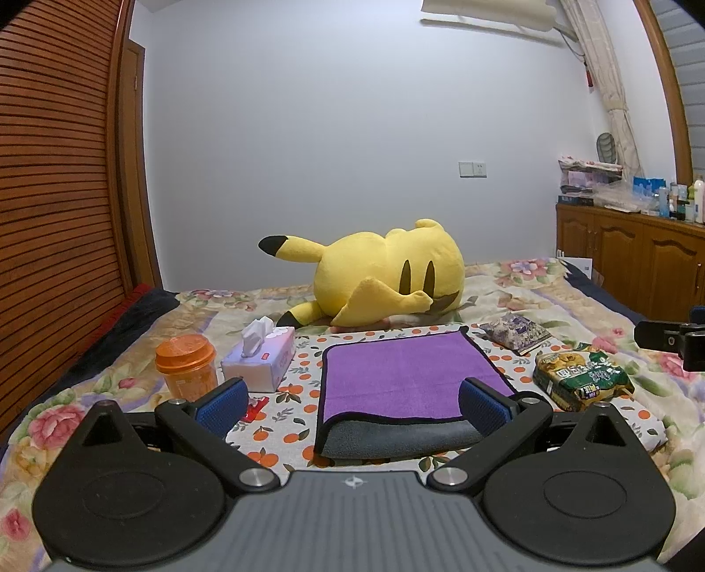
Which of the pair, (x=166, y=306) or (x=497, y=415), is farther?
(x=166, y=306)

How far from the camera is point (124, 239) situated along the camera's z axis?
803 mm

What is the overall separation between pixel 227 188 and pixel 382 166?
2.893 feet

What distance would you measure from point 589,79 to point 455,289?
2.06 metres

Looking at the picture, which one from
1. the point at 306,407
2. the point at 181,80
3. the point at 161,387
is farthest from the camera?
the point at 181,80

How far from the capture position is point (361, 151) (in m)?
1.65

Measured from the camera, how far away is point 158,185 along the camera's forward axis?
1.65m

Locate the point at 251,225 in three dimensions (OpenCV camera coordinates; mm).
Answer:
(-592, -447, 1760)

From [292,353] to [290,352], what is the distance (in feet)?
0.07

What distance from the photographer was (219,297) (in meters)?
1.02

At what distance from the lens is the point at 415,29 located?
1409 millimetres

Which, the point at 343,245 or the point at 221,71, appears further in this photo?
the point at 221,71

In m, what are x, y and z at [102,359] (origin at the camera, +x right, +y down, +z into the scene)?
(-0.556, 0.121, 0.556)

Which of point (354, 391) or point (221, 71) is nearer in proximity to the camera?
point (354, 391)

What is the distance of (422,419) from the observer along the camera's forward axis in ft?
1.26

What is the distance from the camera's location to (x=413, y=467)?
0.33 m

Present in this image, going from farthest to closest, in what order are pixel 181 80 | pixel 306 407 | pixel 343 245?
1. pixel 181 80
2. pixel 343 245
3. pixel 306 407

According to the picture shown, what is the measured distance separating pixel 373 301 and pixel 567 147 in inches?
74.54

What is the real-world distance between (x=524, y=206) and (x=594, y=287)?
1.05 metres

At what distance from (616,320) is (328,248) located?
774mm

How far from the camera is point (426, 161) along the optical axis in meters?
1.68

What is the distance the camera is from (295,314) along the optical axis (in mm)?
819

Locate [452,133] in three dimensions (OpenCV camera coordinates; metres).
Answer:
(0.549, -0.973, 1.624)
